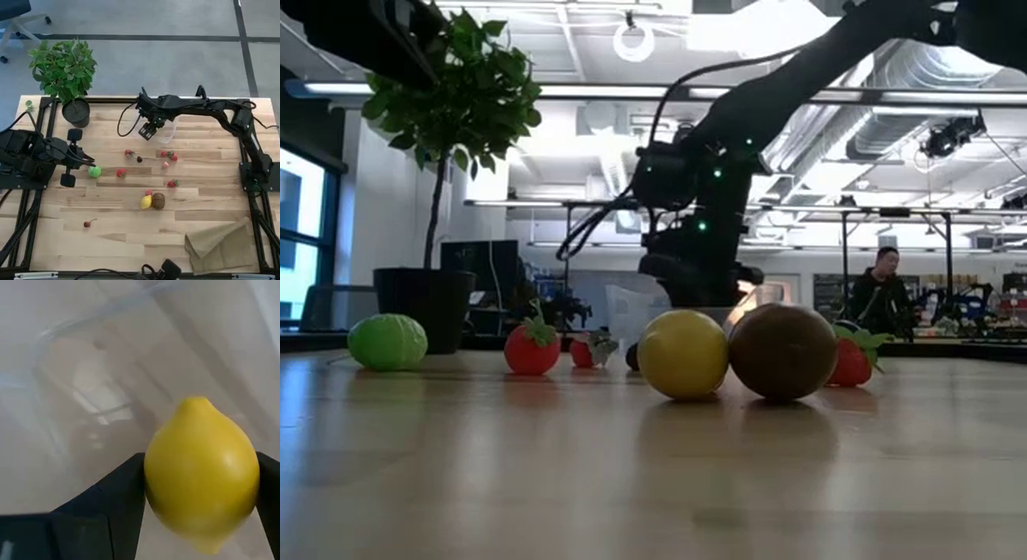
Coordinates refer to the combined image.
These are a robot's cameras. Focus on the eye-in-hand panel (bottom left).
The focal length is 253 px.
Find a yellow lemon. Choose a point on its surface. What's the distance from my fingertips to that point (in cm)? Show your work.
Where the fingertips would meet: at (201, 464), depth ~ 10.9 cm
Yellow lemon: at (201, 470), depth ~ 7.9 cm
Ahead = object depth - fingertip depth = 7.9 - 10.9 = -3.0 cm
Right of the fingertips ~ -0.3 cm
Down from the fingertips ~ -0.3 cm
Distance = sqrt(ahead**2 + right**2 + down**2) = sqrt((-3.0)**2 + (-0.3)**2 + (-0.3)**2) = 3.0 cm
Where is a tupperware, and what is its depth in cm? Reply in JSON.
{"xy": [79, 327], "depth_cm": 12.1}
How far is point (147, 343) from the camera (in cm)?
12.3
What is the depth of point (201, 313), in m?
0.124
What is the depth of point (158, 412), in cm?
12.6
